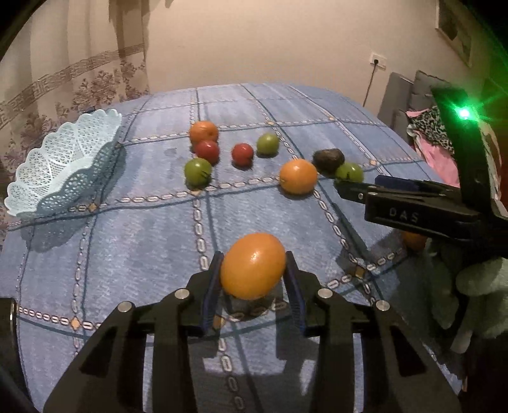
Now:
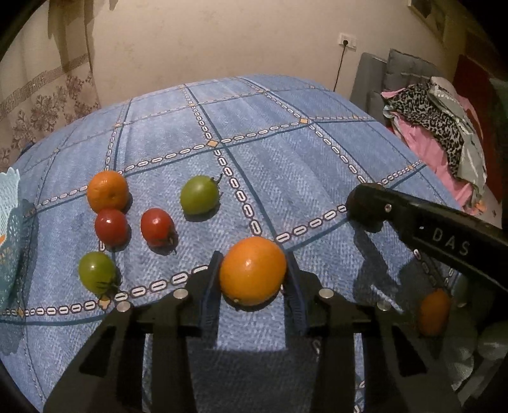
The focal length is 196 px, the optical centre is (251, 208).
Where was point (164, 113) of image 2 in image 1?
[230, 101]
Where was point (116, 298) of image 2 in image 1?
[207, 188]
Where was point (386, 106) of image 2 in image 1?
[409, 125]
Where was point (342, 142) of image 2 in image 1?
[357, 135]
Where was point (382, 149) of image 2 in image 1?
[387, 144]
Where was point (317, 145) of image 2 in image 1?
[338, 133]
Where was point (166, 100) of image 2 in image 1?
[229, 92]
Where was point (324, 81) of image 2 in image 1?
[354, 96]
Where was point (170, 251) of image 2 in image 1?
[248, 169]
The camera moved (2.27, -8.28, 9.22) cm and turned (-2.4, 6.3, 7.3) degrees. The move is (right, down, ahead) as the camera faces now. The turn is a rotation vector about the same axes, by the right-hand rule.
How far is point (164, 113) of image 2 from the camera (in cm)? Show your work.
Match in image 1: (230, 101)
Lens distortion: too large to triangulate
Depth by eye ≈ 25.6 cm
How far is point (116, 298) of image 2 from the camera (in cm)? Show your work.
Match in image 1: (207, 188)
Lens distortion: too large to triangulate
Depth by eye ≈ 10.1 cm
